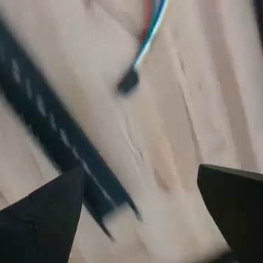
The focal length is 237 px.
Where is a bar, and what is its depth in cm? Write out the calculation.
Position in the image: (30, 109)
Opposite edges: (21, 119), (55, 94)
Apparent size = sqrt((55 - 21)^2 + (119 - 94)^2) = 42 px
True size ≈ 5.3 cm
Depth = focal length * true size / apparent size = 237 * 5.3 / 42 = 29.9 cm
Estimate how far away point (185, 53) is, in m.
0.324
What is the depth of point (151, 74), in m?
0.320
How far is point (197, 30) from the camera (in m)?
0.322
